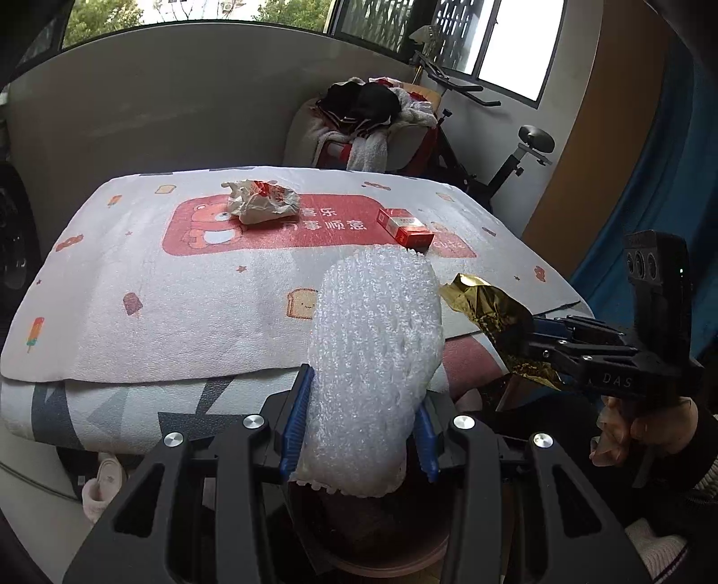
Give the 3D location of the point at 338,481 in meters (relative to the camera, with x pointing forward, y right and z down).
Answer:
(0.084, -0.007, 0.066)

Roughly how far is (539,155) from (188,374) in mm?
1561

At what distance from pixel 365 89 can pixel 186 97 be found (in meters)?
0.775

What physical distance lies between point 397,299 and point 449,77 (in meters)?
2.021

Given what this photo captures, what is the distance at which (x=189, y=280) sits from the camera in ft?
0.903

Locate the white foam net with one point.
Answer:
(374,359)

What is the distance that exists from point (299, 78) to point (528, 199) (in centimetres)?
139.6

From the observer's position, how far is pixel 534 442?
59mm

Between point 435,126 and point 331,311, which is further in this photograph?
point 435,126

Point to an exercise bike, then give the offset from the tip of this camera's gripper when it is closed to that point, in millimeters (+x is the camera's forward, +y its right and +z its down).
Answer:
[530,143], offset (881, 860, -802)

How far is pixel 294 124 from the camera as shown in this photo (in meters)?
1.142

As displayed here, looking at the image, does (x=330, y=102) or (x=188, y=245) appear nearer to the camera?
(x=188, y=245)

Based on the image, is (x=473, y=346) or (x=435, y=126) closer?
(x=473, y=346)

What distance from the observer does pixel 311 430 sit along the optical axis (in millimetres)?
89

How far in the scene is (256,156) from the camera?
1.180 meters

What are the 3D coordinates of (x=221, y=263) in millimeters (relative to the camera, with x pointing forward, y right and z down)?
(305, -165, -42)

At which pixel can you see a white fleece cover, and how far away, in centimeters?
[179,314], 24.0 centimeters

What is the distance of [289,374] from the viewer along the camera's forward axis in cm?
23.0

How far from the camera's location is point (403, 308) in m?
0.109

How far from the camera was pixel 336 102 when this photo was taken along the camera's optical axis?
104.0 cm
